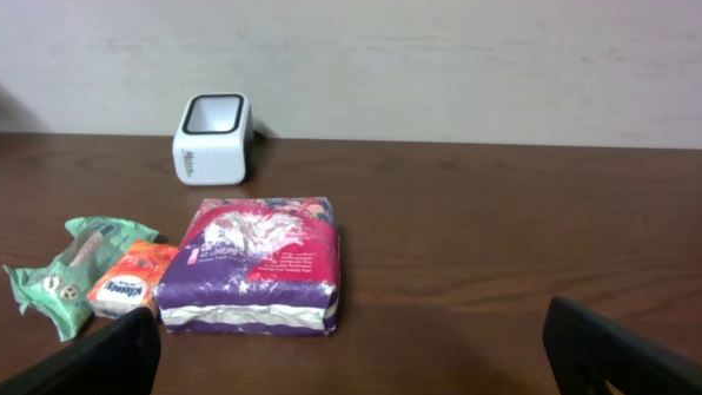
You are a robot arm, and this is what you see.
<question>Let me know the depth of the surface at (484,340). (Unit: inches) No need to be exact. Return JSON.</question>
<answer>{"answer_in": 11}</answer>
<question>How far apart are the surface at (403,217) and the surface at (284,274) in real space, point to point, in inches? No need to be exact. Return JSON.</question>
<answer>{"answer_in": 8}</answer>
<question>Depth to the surface at (458,218), please. (Unit: inches) No need to be exact. Return JSON.</question>
<answer>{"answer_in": 17}</answer>
<question>Need depth of the surface at (213,79) from the camera. (Unit: inches) No need to be exact. Return JSON.</question>
<answer>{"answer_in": 22}</answer>
